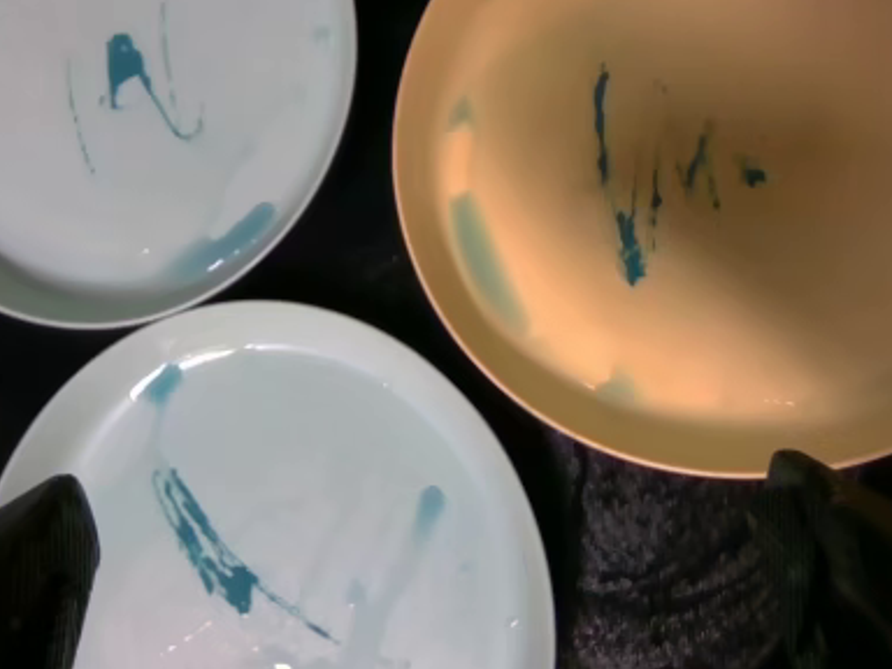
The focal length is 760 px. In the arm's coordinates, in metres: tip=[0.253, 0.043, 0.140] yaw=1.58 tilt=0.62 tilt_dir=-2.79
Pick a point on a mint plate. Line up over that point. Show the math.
Mint plate: at (105, 68)
Going straight down, the gripper lands at: (514, 433)
Gap right in the picture ≈ -0.146 m
Gap up in the picture ≈ 0.127 m
Picture right, in the arm's axes = (cos(yaw), sin(yaw)) = (cos(1.58), sin(1.58)) = (-0.009, 1.000)
Picture up, in the arm's axes = (-sin(yaw), cos(yaw)) = (-1.000, -0.009)
Move = gap right · picture right + gap up · picture up = -0.146 · (-0.009, 1.000) + 0.127 · (-1.000, -0.009) = (-0.126, -0.147) m
Target = tip + move = (0.253, 0.043) + (-0.126, -0.147) = (0.127, -0.104) m
Length of the move = √((-0.126)² + (-0.147)²) = 0.194 m
Lined up already (within 0.02 m)? 0.194 ≥ 0.02, so no
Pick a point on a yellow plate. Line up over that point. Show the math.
Yellow plate: at (760, 138)
Going straight down, the gripper lands at: (514, 433)
Gap right in the picture ≈ 0.073 m
Gap up in the picture ≈ 0.085 m
Picture right, in the arm's axes = (cos(yaw), sin(yaw)) = (cos(1.58), sin(1.58)) = (-0.009, 1.000)
Picture up, in the arm's axes = (-sin(yaw), cos(yaw)) = (-1.000, -0.009)
Move = gap right · picture right + gap up · picture up = 0.073 · (-0.009, 1.000) + 0.085 · (-1.000, -0.009) = (-0.086, 0.072) m
Target = tip + move = (0.253, 0.043) + (-0.086, 0.072) = (0.167, 0.115) m
Length of the move = √((-0.086)² + 0.072²) = 0.112 m
Lined up already (within 0.02 m)? 0.112 ≥ 0.02, so no
